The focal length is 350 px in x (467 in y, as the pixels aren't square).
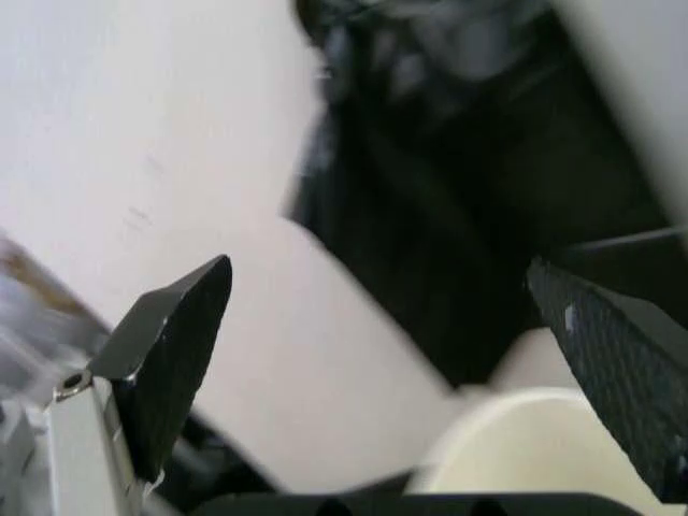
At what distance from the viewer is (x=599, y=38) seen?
0.282 metres

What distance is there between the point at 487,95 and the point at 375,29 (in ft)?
0.360

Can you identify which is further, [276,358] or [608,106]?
[276,358]

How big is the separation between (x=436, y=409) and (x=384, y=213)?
0.320 metres

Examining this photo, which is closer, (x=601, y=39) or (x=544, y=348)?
(x=601, y=39)

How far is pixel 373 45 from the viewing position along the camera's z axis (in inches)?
12.83

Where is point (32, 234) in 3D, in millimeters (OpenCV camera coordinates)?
(-674, -42, 770)

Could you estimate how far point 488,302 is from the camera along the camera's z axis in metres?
0.423

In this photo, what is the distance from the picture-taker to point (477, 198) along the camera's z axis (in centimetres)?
36.4

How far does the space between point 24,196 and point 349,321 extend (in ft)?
2.266

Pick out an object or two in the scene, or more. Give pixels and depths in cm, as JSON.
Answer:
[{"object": "sheaf", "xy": [452, 194], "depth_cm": 37.1}]

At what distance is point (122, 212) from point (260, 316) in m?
0.289

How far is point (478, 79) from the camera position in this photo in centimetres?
30.6

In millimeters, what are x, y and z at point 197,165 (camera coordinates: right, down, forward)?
(-211, -107, 524)

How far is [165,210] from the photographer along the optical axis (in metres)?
0.593

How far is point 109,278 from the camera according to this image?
2.477 feet

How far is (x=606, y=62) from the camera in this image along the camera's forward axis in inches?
11.32

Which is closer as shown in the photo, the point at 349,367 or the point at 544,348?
the point at 544,348
